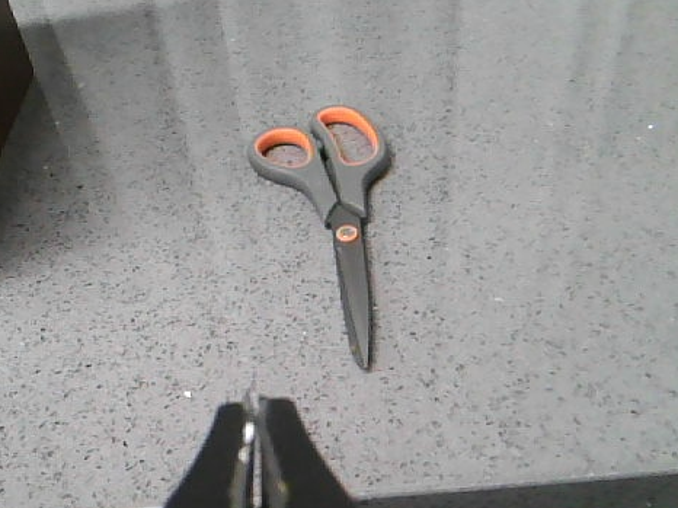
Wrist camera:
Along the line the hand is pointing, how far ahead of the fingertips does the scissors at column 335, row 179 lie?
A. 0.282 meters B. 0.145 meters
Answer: A.
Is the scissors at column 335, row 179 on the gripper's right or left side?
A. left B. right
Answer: B.
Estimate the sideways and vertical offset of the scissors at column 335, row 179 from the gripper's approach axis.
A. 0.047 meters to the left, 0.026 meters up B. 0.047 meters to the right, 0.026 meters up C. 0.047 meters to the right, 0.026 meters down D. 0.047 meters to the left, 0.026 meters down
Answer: C.
